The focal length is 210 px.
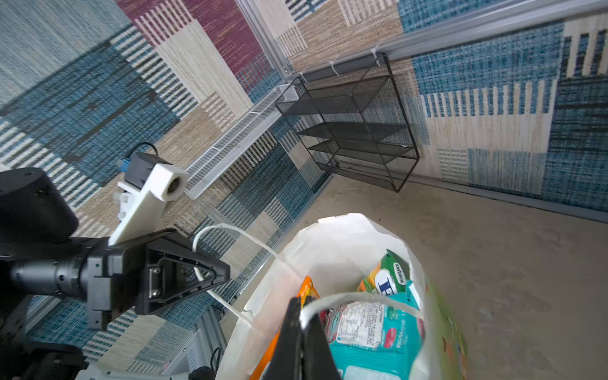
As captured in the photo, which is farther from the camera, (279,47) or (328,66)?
(279,47)

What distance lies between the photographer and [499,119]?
43.2 centimetres

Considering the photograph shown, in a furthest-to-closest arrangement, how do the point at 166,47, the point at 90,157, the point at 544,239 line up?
1. the point at 166,47
2. the point at 90,157
3. the point at 544,239

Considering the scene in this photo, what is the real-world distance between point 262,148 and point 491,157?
0.66 m

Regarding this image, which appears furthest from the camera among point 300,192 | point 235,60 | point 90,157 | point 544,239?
point 300,192

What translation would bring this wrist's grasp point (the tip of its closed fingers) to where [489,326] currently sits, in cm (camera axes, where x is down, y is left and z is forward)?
(17.9, -33.7, 28.5)

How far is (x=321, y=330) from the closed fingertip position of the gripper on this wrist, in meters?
0.02

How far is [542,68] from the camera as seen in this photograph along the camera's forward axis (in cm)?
33.9

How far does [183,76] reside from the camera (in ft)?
1.99

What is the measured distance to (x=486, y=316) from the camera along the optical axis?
1.279ft

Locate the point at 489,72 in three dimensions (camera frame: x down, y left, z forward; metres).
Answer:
(-0.196, -0.345, 0.388)

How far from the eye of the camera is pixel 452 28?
1.099 feet

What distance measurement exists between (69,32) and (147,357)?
878 millimetres

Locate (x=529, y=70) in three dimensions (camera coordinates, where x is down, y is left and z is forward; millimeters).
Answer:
(-180, -377, 350)

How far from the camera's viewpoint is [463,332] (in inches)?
15.46

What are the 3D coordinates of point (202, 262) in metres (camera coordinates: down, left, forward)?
(0.074, 0.105, 0.229)

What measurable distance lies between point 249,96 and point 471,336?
2.615ft

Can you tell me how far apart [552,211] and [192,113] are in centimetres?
90.5

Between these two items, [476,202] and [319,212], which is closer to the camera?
[476,202]

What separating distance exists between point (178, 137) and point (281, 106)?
1.046ft

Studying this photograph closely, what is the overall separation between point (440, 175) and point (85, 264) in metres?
0.76

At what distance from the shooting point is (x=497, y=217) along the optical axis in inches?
18.98

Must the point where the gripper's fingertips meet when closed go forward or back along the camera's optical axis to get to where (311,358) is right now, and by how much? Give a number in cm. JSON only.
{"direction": "back", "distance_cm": 3.3}

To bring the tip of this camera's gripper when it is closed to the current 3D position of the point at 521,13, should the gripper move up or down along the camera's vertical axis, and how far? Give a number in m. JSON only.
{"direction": "up", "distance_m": 0.263}

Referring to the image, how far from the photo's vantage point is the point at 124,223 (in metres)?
0.21

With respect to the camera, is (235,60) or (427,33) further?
(235,60)

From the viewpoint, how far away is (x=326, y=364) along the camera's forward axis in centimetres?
6.1
